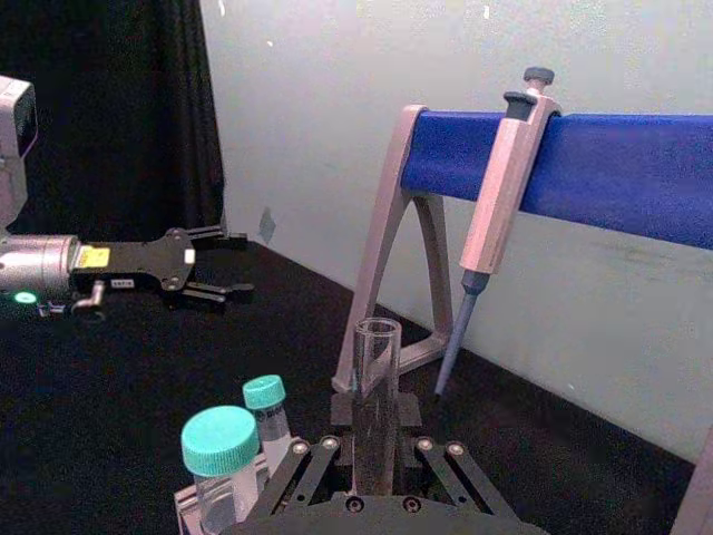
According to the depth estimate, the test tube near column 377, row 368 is 0.143 meters from the camera.
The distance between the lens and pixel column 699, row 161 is 0.226 meters.
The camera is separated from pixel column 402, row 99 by 0.534 meters.
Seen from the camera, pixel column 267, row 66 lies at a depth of 0.761 meters.
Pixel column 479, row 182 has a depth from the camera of 0.326 meters.
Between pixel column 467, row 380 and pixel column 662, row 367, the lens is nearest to pixel column 662, row 367.
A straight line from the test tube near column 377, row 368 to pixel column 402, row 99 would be 0.461 meters long.
